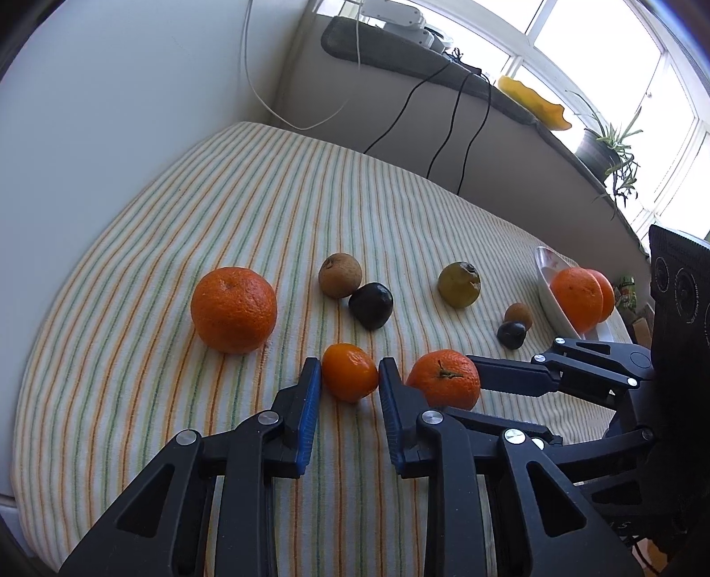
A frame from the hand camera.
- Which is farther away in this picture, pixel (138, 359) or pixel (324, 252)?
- pixel (324, 252)
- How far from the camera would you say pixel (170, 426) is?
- 83 mm
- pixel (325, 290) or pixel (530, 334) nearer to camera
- pixel (325, 290)
